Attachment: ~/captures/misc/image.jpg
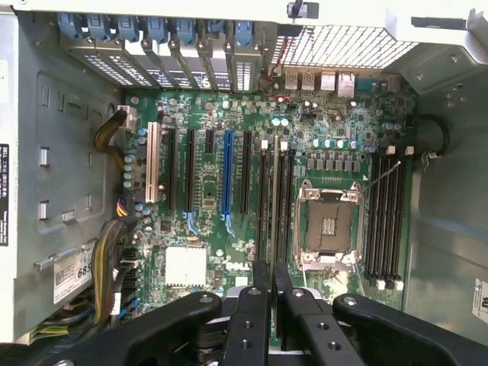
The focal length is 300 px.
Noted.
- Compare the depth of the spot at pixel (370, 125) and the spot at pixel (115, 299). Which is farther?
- The spot at pixel (370, 125).
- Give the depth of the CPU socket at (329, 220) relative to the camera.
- 0.334 metres.
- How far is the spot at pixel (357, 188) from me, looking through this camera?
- 0.333 metres.
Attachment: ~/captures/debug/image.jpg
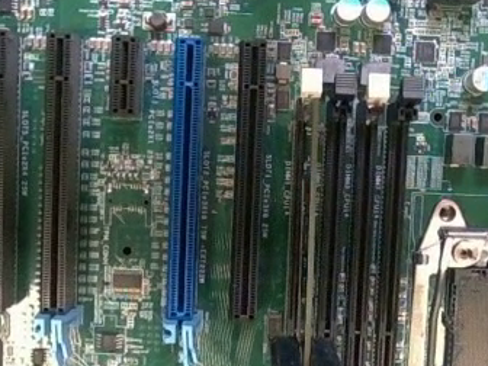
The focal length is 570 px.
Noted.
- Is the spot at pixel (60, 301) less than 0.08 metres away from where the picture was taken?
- No.
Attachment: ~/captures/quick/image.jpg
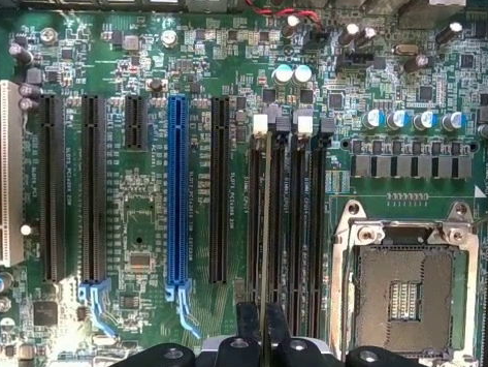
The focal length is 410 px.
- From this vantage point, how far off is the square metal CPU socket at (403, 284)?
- 0.208 metres.
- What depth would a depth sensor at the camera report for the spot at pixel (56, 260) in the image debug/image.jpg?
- 0.182 metres.
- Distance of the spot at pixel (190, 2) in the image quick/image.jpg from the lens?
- 0.190 metres.
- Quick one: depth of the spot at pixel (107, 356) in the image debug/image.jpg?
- 0.191 metres.
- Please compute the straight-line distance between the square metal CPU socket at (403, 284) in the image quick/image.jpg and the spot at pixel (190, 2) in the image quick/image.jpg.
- 0.173 metres.
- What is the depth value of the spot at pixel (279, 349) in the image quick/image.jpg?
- 0.113 metres.
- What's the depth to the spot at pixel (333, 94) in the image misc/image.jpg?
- 0.314 metres.
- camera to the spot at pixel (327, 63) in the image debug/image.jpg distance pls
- 0.187 metres.
